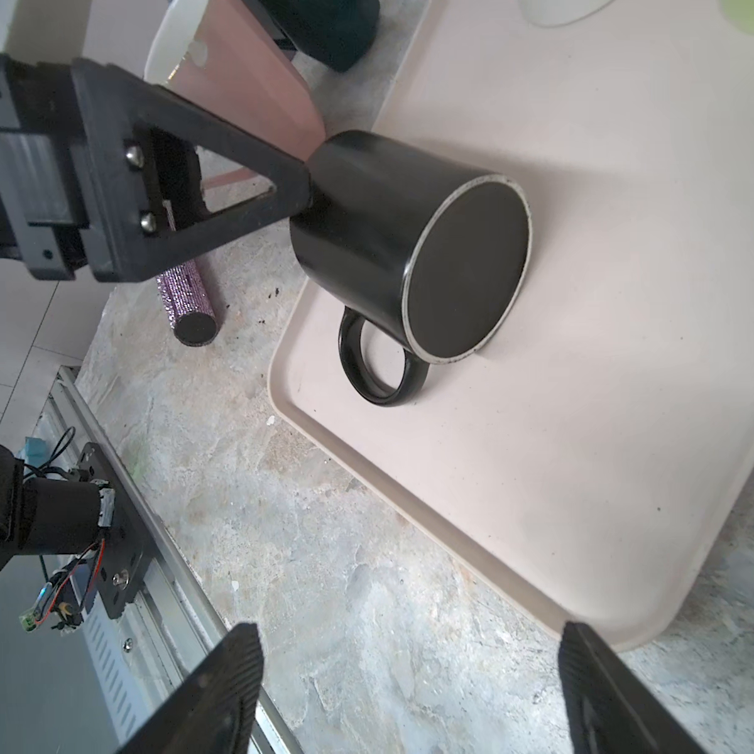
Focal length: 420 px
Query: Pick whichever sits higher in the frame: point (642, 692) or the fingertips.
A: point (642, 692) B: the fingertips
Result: B
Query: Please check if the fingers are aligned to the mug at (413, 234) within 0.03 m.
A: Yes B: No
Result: B
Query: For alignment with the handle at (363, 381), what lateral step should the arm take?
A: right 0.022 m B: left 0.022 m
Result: B
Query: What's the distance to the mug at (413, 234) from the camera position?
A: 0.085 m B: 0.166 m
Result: B
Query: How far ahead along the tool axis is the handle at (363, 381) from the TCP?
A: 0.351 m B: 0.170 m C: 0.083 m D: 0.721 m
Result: B
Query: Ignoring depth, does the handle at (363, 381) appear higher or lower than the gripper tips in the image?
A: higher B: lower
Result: A
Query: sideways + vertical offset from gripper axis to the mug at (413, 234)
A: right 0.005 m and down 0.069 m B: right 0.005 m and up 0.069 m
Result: B
